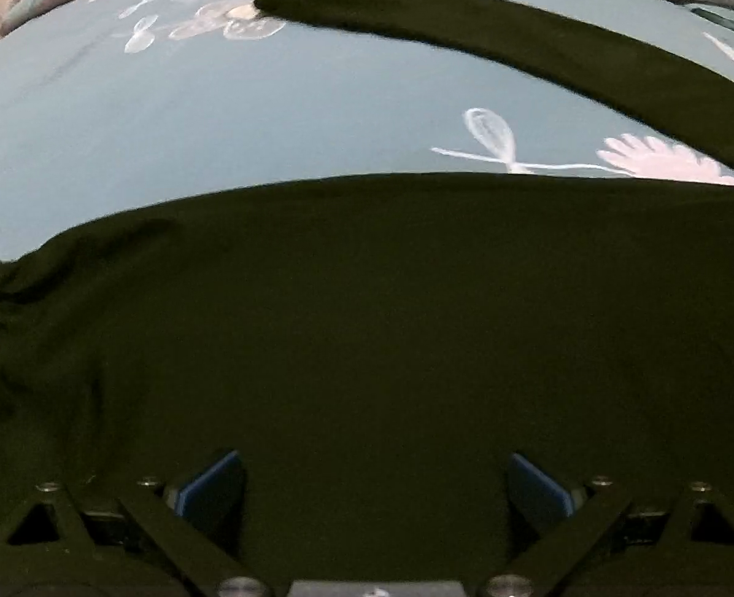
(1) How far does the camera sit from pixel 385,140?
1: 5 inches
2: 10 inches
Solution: 2
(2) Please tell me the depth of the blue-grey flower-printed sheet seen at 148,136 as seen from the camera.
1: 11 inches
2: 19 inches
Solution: 1
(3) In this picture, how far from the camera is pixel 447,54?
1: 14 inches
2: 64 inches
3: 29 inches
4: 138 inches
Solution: 1
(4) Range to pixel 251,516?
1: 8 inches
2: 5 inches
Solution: 2
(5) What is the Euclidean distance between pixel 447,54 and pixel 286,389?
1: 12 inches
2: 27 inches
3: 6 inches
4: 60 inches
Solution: 1
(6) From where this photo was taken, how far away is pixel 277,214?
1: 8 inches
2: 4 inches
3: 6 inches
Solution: 1
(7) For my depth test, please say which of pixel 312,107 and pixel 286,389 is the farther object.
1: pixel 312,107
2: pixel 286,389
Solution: 1
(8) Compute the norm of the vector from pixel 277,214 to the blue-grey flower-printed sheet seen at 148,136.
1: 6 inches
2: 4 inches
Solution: 1
